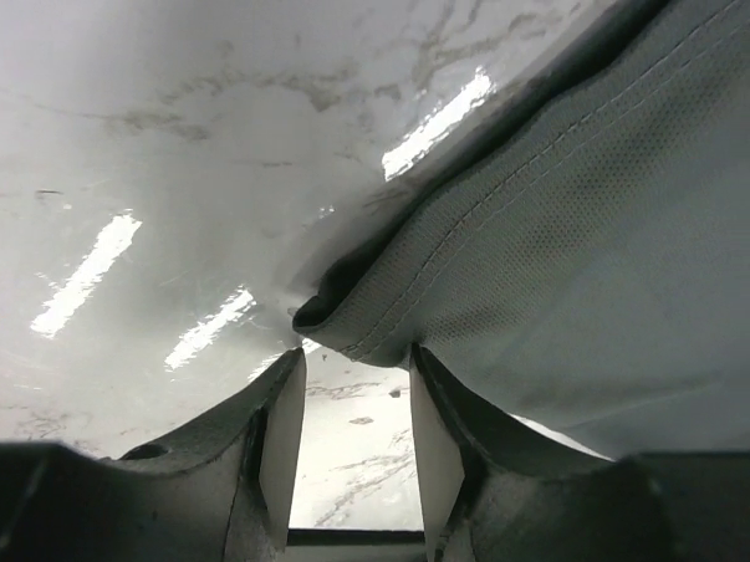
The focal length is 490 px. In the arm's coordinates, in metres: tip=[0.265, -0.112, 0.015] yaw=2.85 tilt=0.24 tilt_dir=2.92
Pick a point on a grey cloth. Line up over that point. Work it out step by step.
Grey cloth: at (571, 276)
Going straight down, the gripper lands at: (353, 361)
Error right in the image ≈ 0.068 m
Error up in the image ≈ 0.018 m
Image right, in the arm's axes = (cos(yaw), sin(yaw)) = (cos(2.85), sin(2.85)) = (-0.958, 0.287)
Image up, in the arm's axes = (-sin(yaw), cos(yaw)) = (-0.287, -0.958)
Move = error right * image right + error up * image up = 0.068 * (-0.958, 0.287) + 0.018 * (-0.287, -0.958) = (-0.070, 0.002) m
New position = tip + move = (0.265, -0.112) + (-0.070, 0.002) = (0.195, -0.110) m
Length of the move = sqrt((-0.070)^2 + 0.002^2) = 0.070 m
Lined up before the move (within 0.02 m)? 0.070 >= 0.02, so no
